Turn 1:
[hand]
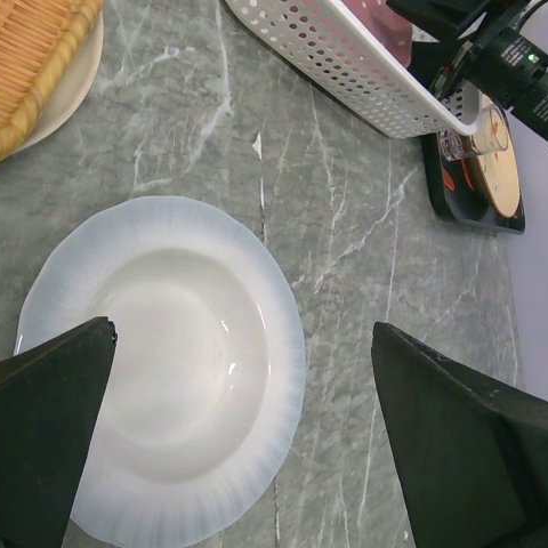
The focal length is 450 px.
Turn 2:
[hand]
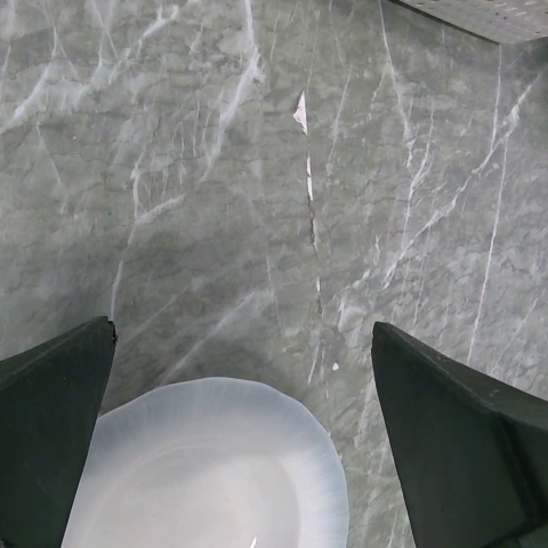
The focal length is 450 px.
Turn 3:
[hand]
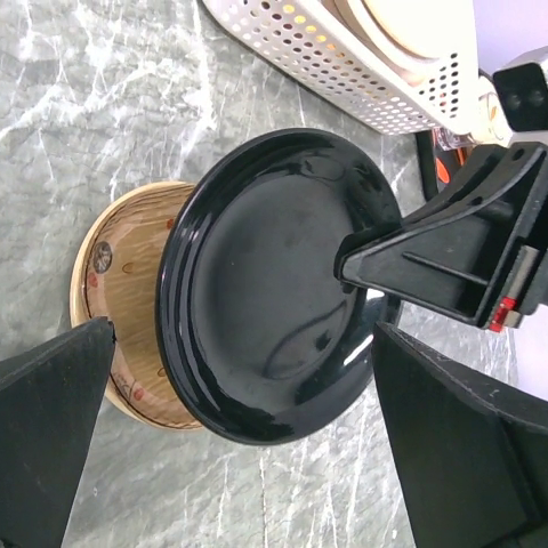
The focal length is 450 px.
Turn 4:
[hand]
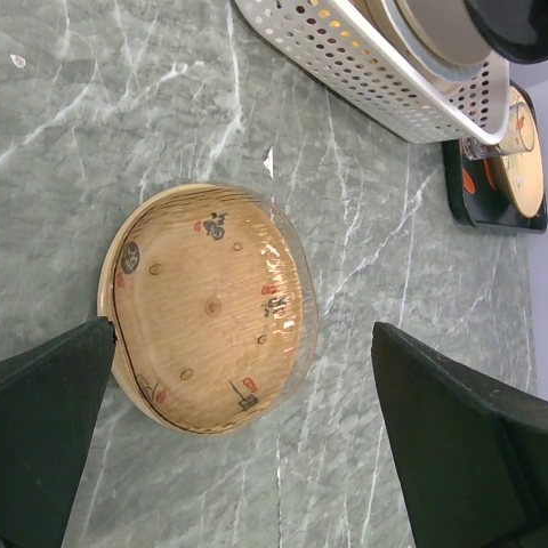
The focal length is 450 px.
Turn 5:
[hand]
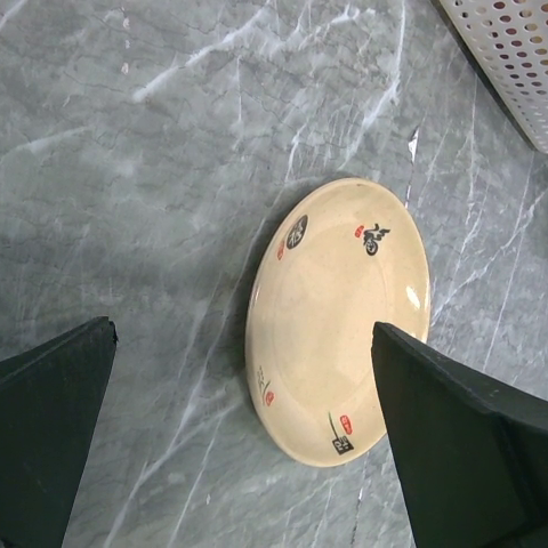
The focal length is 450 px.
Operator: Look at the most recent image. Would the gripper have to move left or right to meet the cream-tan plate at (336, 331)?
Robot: right
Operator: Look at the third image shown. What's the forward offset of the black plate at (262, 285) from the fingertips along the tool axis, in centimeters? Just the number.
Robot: 5.4
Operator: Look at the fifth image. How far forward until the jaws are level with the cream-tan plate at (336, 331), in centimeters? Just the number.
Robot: 5.5
